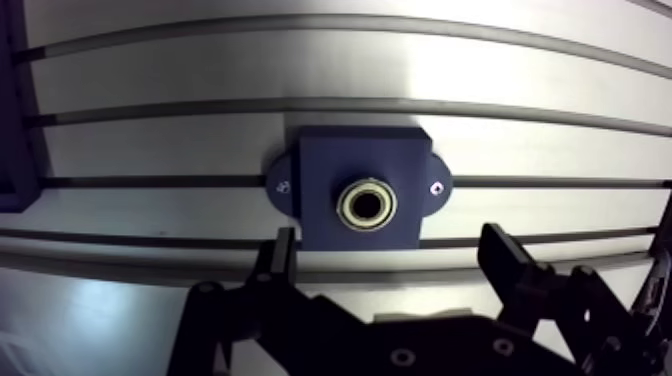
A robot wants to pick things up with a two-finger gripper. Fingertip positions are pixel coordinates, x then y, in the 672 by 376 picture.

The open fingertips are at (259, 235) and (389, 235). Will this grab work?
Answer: No

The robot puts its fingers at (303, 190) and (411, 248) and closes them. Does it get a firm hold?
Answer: No

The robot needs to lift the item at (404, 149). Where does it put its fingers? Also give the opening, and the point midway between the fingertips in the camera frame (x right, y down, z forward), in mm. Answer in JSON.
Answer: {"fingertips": [[288, 168], [429, 172]], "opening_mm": 88, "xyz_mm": [24, -13, 234]}

